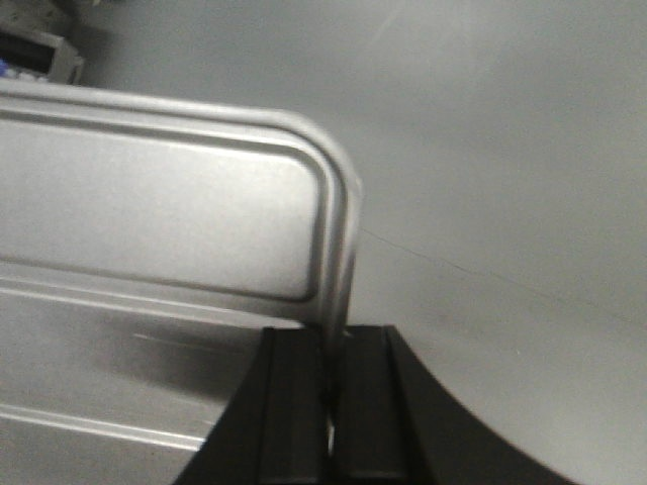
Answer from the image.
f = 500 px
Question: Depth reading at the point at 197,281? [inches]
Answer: 4.7 inches.

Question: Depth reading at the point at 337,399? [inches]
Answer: 3.8 inches.

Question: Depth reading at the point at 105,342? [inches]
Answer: 5.1 inches.

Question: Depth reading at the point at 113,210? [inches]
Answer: 4.7 inches.

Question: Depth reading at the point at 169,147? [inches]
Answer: 4.7 inches.

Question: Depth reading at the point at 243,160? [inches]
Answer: 4.7 inches.

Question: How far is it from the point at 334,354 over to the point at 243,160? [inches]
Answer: 2.0 inches.

